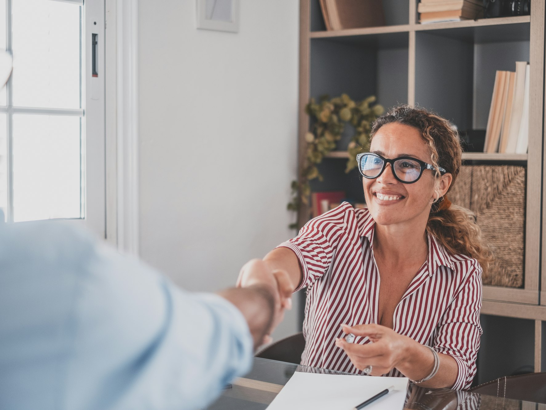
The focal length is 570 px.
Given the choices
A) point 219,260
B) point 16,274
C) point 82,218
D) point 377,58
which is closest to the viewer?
point 16,274

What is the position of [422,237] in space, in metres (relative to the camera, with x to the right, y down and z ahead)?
(0.44, 0.09, 1.66)

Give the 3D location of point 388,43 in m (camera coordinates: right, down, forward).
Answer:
(0.59, -0.82, 2.89)

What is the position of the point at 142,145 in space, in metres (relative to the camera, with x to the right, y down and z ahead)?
(-0.50, -0.23, 2.18)

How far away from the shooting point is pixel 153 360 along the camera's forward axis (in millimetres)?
486

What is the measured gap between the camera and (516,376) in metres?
1.48

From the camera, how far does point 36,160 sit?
193 centimetres

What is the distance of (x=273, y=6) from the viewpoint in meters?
2.65

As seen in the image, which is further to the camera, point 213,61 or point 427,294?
point 213,61

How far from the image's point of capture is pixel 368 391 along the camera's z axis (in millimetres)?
1160

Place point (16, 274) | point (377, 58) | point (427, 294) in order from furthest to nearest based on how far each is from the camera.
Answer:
point (377, 58)
point (427, 294)
point (16, 274)

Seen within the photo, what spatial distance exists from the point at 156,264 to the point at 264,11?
1.24 m

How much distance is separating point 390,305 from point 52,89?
133 centimetres

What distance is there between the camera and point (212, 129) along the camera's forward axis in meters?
2.43

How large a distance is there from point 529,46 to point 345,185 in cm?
112

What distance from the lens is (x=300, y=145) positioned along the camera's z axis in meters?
2.83

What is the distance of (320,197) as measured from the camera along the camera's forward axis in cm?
284

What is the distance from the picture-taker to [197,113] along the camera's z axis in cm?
237

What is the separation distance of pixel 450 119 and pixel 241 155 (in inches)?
40.2

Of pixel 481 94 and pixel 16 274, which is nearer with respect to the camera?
pixel 16 274

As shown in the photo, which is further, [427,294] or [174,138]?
[174,138]

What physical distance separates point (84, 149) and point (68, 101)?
0.18 meters

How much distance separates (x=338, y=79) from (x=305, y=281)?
169cm
